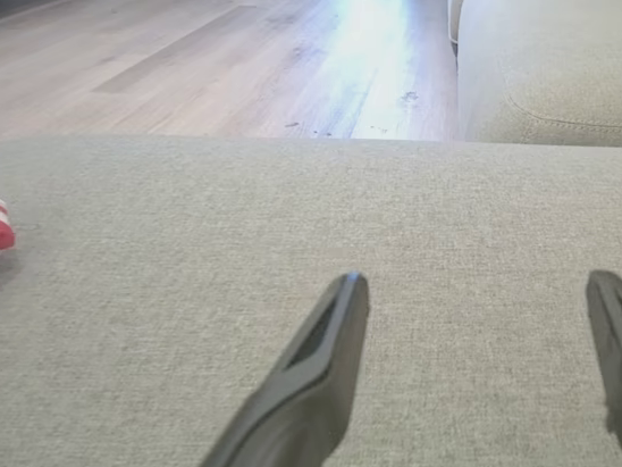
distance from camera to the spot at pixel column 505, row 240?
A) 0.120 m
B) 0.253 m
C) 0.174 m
B) 0.253 m
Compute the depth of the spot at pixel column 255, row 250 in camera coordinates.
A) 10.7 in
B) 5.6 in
A) 10.7 in
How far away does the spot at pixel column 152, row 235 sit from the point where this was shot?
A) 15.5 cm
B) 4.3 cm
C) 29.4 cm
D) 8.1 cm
C) 29.4 cm
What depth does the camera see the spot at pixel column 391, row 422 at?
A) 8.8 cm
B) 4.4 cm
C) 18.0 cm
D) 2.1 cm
C) 18.0 cm
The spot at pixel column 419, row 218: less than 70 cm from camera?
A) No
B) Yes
B) Yes
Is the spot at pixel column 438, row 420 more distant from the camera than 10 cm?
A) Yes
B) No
A) Yes
